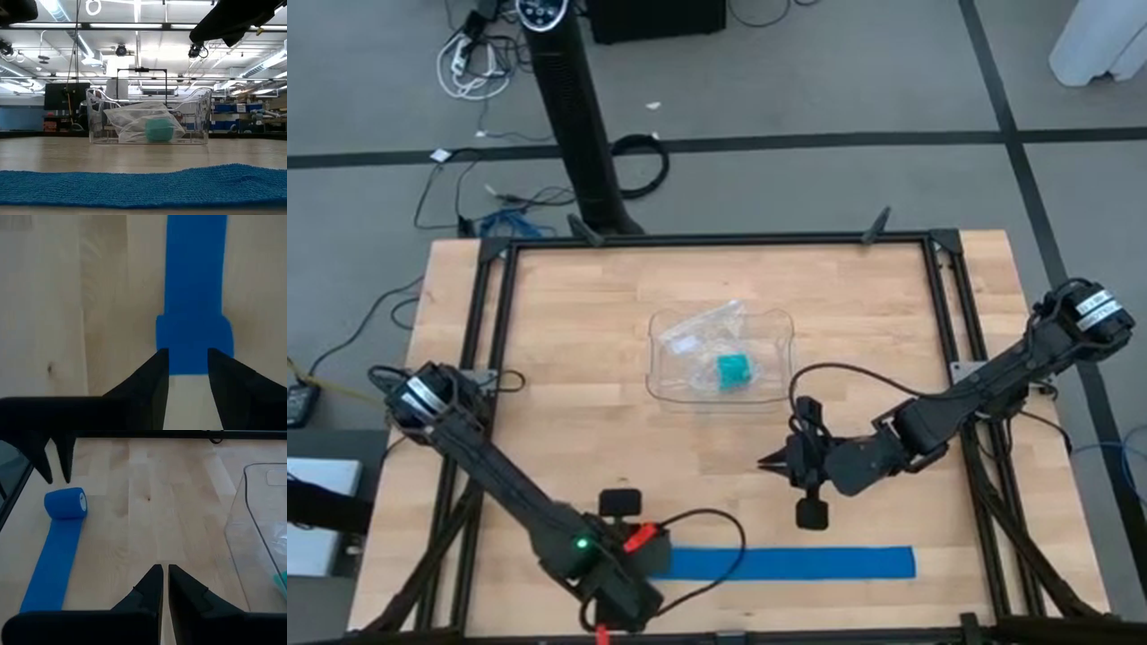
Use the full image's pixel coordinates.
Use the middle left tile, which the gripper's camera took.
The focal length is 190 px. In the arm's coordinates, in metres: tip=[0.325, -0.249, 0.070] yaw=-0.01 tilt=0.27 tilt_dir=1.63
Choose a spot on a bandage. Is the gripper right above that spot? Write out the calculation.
Bandage: pixel (195, 286)
Where the gripper would land: (183, 340)
Offset right in the image ≈ 0.012 m
Offset up in the image ≈ 0.049 m
Image right, in the arm's axes = (cos(yaw), sin(yaw)) = (cos(-0.01), sin(-0.01)) = (1.000, -0.010)
Image up, in the arm's axes = (-sin(yaw), cos(yaw)) = (0.010, 1.000)
Move = offset right · image right + offset up · image up = 0.012 · (1.000, -0.010) + 0.049 · (0.010, 1.000) = (0.012, 0.049) m
New position = tip + move = (0.325, -0.249) + (0.012, 0.049) = (0.337, -0.200) m
Distance to move = √(0.012² + 0.049²) = 0.050 m
Lined up (within 0.02 m)? 0.050 ≥ 0.02, so no
